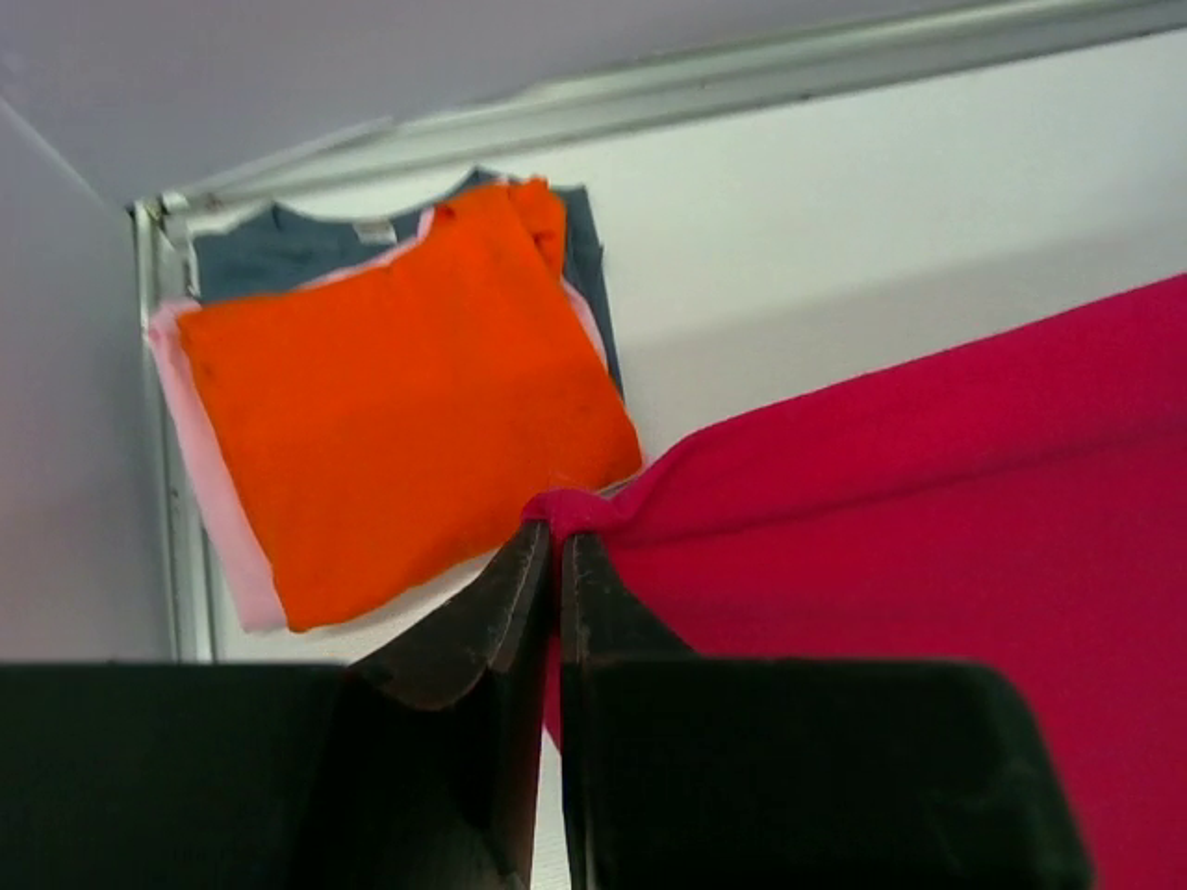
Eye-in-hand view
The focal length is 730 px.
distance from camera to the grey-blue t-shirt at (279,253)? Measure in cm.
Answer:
approximately 49.6 cm
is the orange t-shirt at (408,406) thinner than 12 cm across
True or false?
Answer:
false
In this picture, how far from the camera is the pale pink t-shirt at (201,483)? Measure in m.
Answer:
approximately 0.420 m
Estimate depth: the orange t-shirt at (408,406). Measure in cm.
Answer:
approximately 41.5 cm
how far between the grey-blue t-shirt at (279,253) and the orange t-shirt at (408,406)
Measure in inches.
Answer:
approximately 6.9 in
